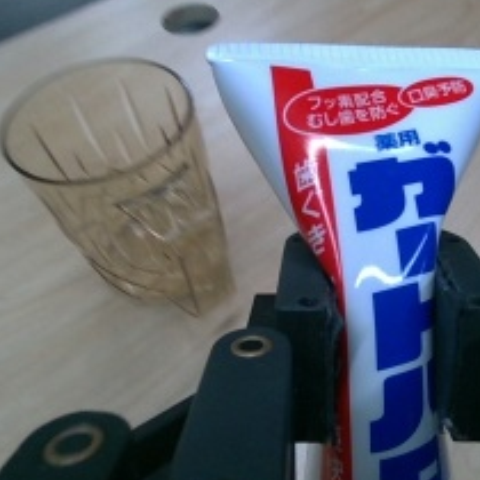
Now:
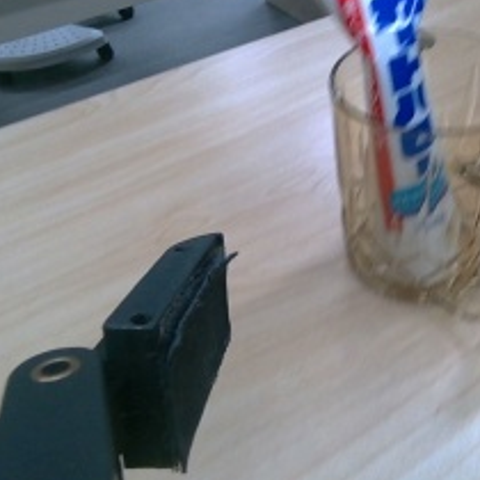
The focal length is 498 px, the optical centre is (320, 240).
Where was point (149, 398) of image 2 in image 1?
on the gripper
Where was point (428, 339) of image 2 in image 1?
[165, 341]
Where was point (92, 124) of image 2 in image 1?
out of view
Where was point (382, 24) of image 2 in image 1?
moved
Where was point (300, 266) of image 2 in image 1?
[55, 284]
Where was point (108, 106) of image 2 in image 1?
out of view
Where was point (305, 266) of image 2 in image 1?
[60, 284]
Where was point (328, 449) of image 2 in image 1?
hidden
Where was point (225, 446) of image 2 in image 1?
out of view
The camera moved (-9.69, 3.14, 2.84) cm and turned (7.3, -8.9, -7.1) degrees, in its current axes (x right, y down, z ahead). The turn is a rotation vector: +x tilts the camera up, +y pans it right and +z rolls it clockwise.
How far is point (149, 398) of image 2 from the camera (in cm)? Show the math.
In image 1: it moves with the camera, so can't triangulate
Depth by eye ≈ 7.1 cm
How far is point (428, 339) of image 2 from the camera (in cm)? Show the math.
In image 1: (165, 341)
Lens distortion: small
Corrected for the turn = (165, 341) rotated by (-7.3, 8.9, 7.1) degrees = (228, 389)
Parallax in x = 228 − 428 = -200 px
Pixels from centre = 228 − 320 = -92 px
Depth = (focal length × move right − pixels from centre × move ahead) / parallax = (498 × (-9.69) − (-92) × 2.84) / (-200) = (-4825.62 − (-261.28)) / (-200) = -4564.34 / (-200) = 22.8 cm
